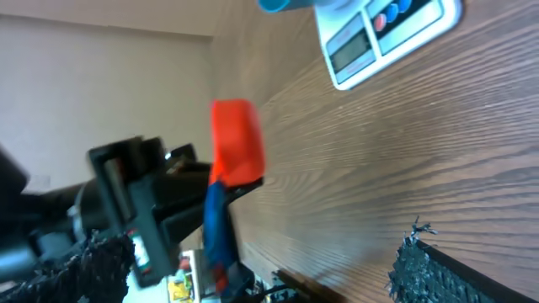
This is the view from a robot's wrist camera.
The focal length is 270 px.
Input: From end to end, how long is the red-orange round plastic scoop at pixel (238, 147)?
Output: Approximately 5.8cm.
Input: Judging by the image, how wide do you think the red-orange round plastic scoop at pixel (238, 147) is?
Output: Approximately 3.2cm.
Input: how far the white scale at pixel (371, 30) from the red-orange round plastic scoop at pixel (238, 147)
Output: Approximately 19.8cm.
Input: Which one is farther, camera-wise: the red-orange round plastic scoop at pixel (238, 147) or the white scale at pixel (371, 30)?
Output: The white scale.
